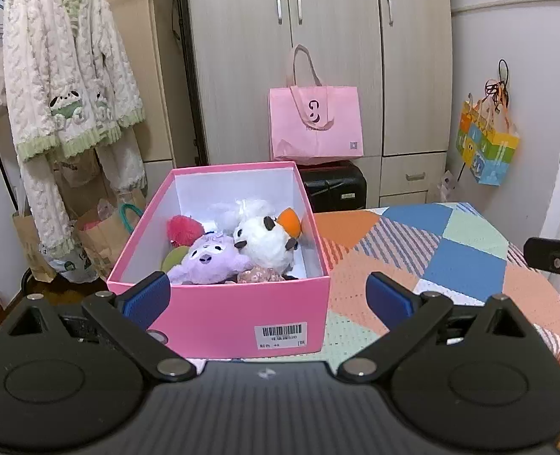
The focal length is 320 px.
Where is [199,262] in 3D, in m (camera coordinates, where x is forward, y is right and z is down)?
(0.373, -0.097, 0.043)

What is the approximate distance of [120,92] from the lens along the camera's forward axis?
957 millimetres

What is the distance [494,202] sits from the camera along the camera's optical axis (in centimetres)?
98.6

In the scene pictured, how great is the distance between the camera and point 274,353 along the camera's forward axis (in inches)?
12.45

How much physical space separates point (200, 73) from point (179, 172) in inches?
27.42

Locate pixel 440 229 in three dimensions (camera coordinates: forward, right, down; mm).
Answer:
(511, 285, 8)

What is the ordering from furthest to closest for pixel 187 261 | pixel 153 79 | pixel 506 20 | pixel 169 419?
pixel 153 79
pixel 506 20
pixel 187 261
pixel 169 419

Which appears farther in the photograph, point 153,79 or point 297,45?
point 153,79

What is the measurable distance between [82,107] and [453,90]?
1447 millimetres

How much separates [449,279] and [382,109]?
940mm

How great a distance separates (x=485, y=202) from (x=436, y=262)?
855mm

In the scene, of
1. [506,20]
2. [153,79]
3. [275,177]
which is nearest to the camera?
[275,177]

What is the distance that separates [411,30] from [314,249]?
112.8cm

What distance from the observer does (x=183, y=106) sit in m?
1.288

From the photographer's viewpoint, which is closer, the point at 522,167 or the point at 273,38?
the point at 522,167

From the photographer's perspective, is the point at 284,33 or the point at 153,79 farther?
the point at 153,79

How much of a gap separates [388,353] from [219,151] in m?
1.176

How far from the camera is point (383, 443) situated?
42 mm

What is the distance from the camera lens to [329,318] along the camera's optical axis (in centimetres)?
36.6

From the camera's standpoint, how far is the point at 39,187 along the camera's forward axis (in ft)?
2.414

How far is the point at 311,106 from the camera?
103.1cm

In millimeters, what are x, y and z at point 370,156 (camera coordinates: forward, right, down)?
(1251, 377, -288)

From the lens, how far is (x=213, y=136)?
113.7 cm
